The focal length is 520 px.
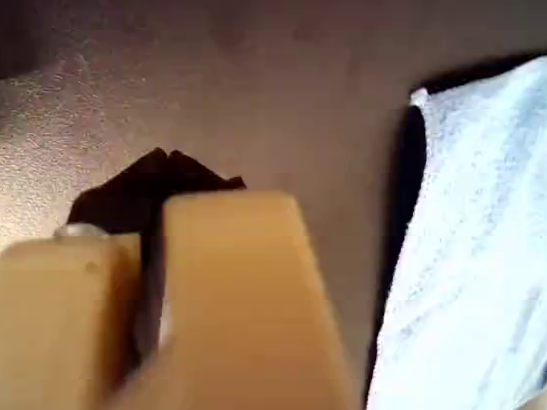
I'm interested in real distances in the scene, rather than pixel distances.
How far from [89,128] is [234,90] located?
0.037m

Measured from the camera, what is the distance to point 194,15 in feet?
0.388

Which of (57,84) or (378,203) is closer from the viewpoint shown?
(57,84)

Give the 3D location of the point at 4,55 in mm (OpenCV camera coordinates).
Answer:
(-52, -29, 98)

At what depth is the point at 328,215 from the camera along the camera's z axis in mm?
171

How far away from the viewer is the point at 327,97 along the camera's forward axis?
5.94 inches

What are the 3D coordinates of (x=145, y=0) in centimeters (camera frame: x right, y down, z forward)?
(-2.7, -4.3, 11.0)

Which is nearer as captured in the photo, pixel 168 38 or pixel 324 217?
pixel 168 38

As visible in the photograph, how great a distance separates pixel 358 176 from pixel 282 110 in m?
0.043

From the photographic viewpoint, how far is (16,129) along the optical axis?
10.4 cm

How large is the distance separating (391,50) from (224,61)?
58 mm

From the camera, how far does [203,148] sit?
0.432 feet

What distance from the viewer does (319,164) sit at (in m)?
0.159

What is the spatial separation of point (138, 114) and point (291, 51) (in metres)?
0.045

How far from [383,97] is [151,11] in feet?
0.266

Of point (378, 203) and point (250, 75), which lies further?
point (378, 203)

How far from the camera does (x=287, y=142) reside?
0.486ft

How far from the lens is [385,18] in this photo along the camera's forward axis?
0.153m

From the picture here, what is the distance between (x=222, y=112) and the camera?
0.132 meters

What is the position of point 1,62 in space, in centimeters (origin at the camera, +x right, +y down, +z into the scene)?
(-5.2, -2.8, 9.8)

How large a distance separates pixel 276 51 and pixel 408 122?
62mm
